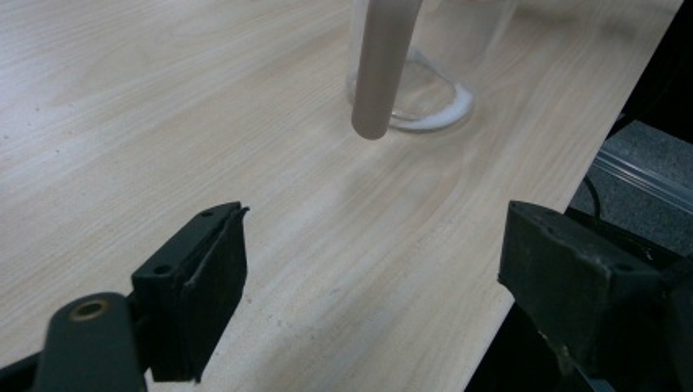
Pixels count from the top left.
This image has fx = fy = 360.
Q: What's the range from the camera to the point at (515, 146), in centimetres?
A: 20.2
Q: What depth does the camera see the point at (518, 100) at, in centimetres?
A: 22.7
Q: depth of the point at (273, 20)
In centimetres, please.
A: 25.7
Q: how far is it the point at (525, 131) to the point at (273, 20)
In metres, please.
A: 0.188
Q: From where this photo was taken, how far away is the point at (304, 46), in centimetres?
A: 24.0
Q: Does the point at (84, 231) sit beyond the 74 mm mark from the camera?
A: Yes.
